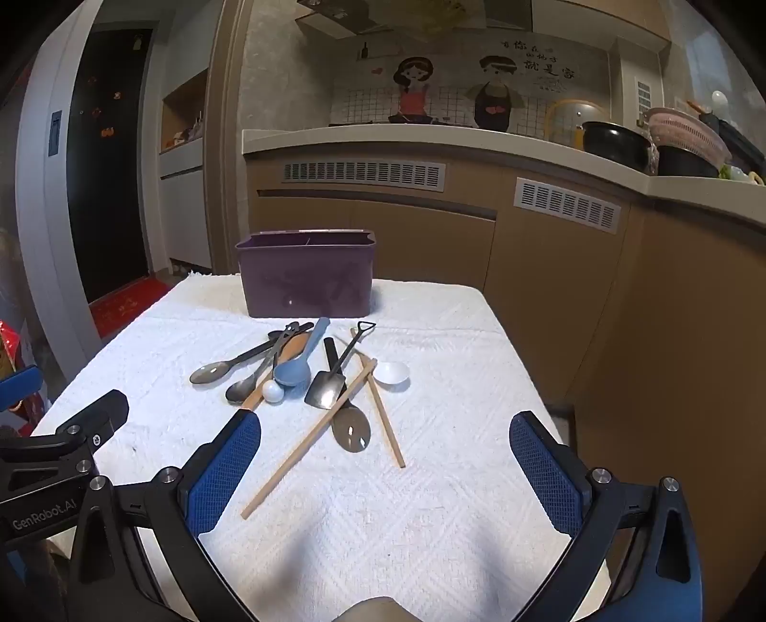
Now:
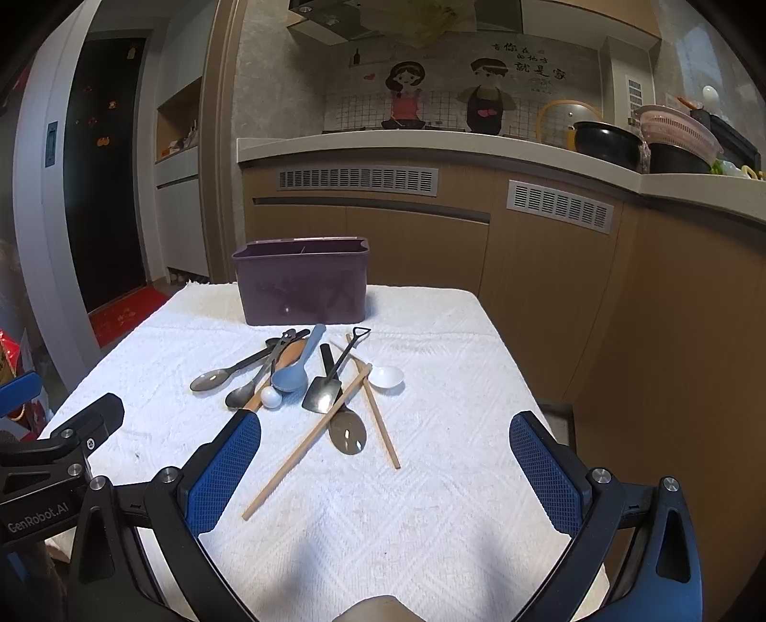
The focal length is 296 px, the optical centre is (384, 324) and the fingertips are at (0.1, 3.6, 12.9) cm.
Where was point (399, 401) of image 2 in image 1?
[404, 398]
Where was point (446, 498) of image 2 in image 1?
[452, 499]
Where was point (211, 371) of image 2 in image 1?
[212, 363]
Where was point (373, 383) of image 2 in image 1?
[378, 379]
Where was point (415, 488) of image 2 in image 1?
[420, 488]
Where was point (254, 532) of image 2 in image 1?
[253, 531]
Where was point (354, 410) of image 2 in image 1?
[358, 406]
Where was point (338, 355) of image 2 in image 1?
[342, 349]
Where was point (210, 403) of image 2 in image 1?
[210, 396]
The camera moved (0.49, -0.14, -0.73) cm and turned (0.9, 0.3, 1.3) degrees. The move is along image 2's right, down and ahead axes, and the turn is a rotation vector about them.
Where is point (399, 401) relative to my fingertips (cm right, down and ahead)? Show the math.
In image 1: (404, 398)
Lens distortion: small
With the camera's turn undone = (404, 398) rotated by (-0.9, -0.3, -1.3) degrees = (404, 402)
Parallax in x = 404 − 399 = 5 px, too small to triangulate
Estimated depth ≈ 29.1 cm
Right of the camera ≈ 1.5 cm
Down from the camera ≈ 7.8 cm
From the fingertips = (right, down, depth) − fingertips = (1.5, 7.8, 29.1) − (0.1, 3.6, 12.9) = (1.4, 4.2, 16.2) cm
Between the fingers? no
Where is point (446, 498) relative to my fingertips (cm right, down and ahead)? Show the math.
In image 1: (452, 499)
Lens distortion: too large to triangulate
Estimated depth ≈ 19.4 cm
Right of the camera ≈ 4.8 cm
Down from the camera ≈ 13.3 cm
From the fingertips = (right, down, depth) − fingertips = (4.8, 13.3, 19.4) − (0.1, 3.6, 12.9) = (4.7, 9.7, 6.5) cm
Between the fingers? no
